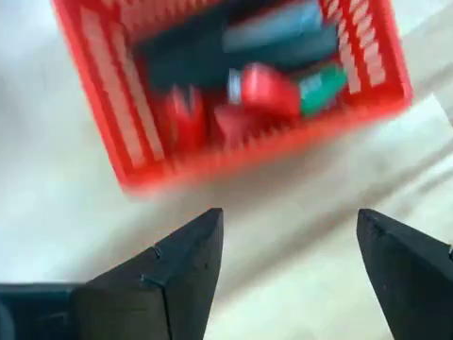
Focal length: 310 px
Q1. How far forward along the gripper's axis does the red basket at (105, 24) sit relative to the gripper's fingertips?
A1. In the gripper's forward direction, the gap from the tips to the red basket at (105, 24) measures 9.2 cm.

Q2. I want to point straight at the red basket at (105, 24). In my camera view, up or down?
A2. In the camera picture, the jaws need to travel toward the red basket at (105, 24) by going up.

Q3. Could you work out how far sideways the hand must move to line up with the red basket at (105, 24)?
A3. The horizontal offset in the image from the tool tip to the red basket at (105, 24) is 9.9 cm to the left.

